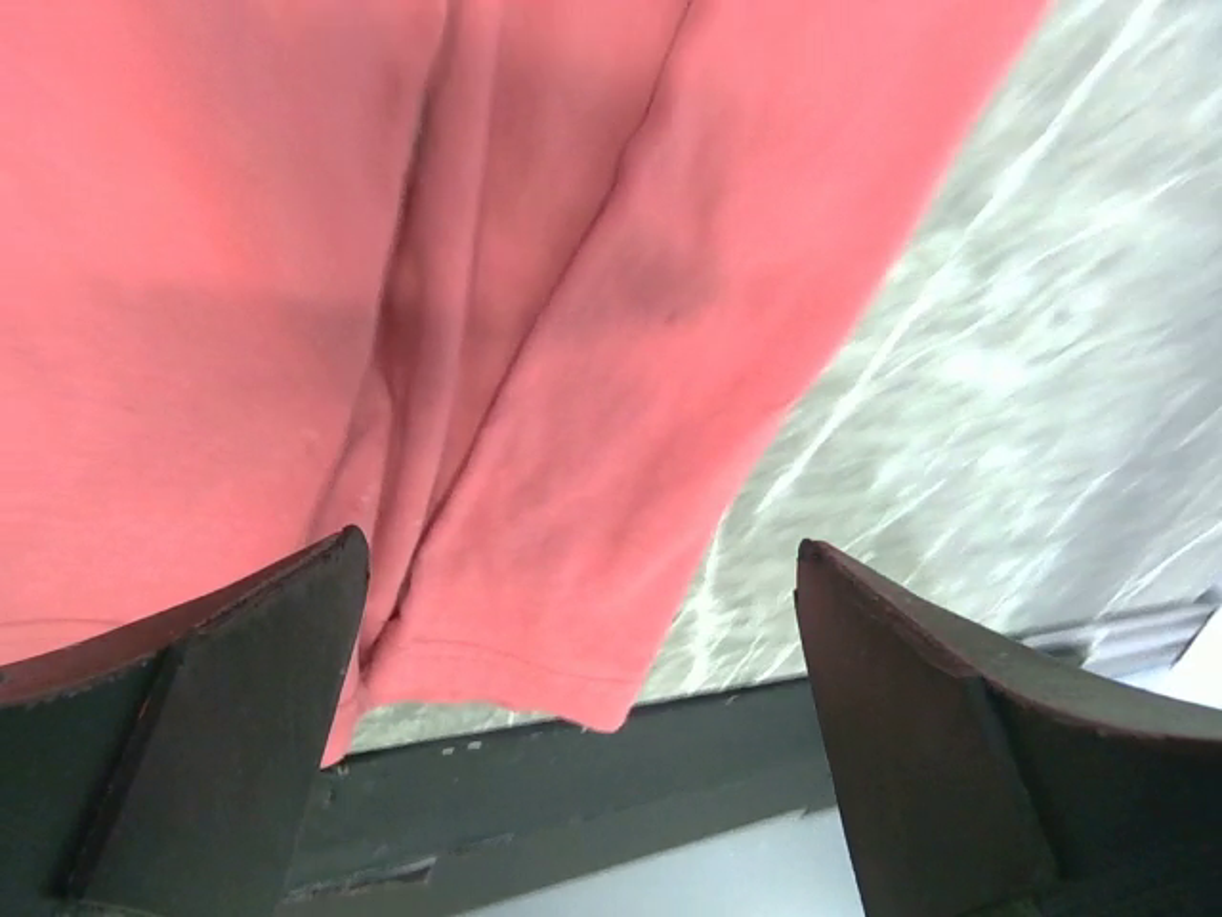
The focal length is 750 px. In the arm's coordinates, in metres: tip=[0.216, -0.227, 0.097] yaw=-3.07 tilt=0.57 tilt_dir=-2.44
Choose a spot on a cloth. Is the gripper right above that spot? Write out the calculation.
Cloth: pixel (482, 281)
Spot straight below the gripper: (452, 380)
Gap right in the picture: about 0.011 m
Gap up in the picture: about 0.027 m
Picture right, in the arm's axes = (cos(yaw), sin(yaw)) = (cos(-3.07), sin(-3.07)) = (-0.997, -0.072)
Picture up, in the arm's axes = (-sin(yaw), cos(yaw)) = (0.072, -0.997)
Move = gap right * picture right + gap up * picture up = 0.011 * (-0.997, -0.072) + 0.027 * (0.072, -0.997) = (-0.009, -0.028) m
Target = tip + move = (0.216, -0.227) + (-0.009, -0.028) = (0.207, -0.255) m
Distance to move = sqrt((-0.009)^2 + (-0.028)^2) = 0.029 m
Lined up (within 0.02 m)? 0.029 >= 0.02, so no
